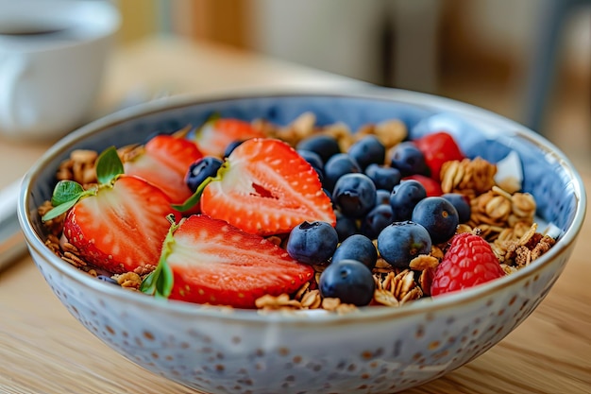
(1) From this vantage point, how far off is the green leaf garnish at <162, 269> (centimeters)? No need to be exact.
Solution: 32 cm.
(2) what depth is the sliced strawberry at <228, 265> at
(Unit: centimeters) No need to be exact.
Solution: 33 cm from the camera.
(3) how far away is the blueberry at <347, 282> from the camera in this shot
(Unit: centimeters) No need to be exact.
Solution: Around 32 cm.
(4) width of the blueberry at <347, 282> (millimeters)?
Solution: 15 mm wide.
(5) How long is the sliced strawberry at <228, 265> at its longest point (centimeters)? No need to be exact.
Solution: That's around 4 cm.
